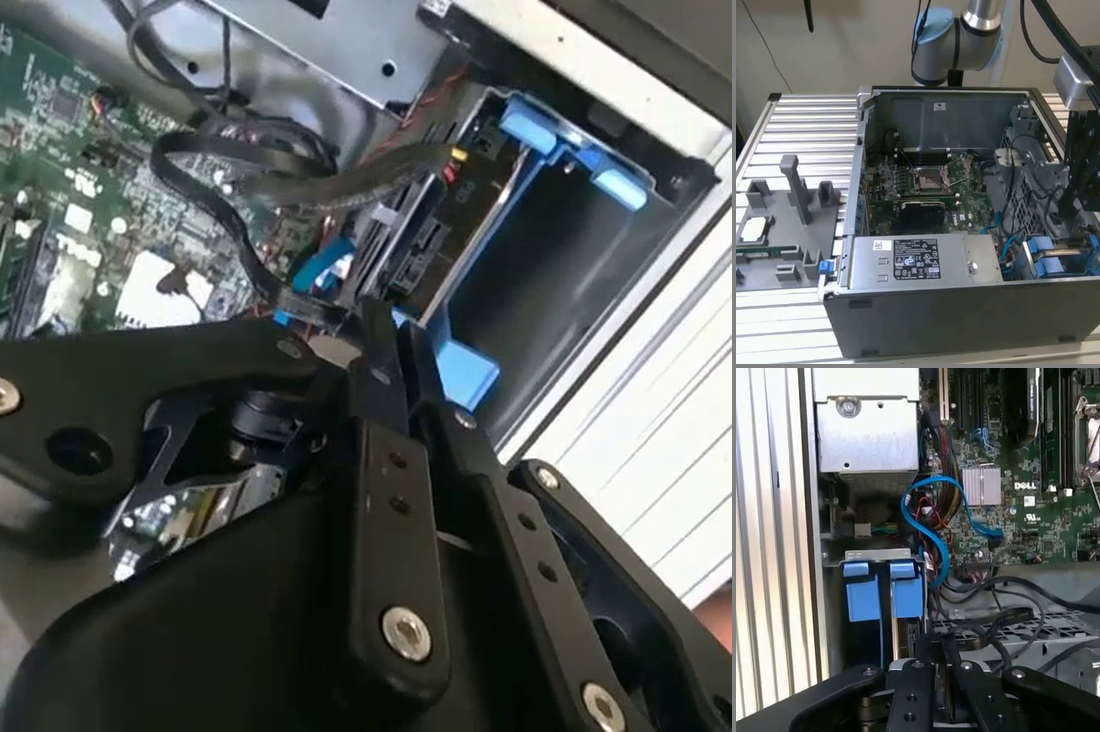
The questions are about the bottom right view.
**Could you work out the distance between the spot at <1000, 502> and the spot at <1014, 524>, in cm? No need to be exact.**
I get 3cm.

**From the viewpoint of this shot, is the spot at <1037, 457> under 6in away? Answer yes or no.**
no

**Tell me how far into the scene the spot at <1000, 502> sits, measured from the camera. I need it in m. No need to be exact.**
Looks like 0.35m.

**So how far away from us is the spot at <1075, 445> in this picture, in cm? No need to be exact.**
I'd estimate 36cm.

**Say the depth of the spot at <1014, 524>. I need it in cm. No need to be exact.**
The depth is 36cm.

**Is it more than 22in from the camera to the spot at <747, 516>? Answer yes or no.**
no

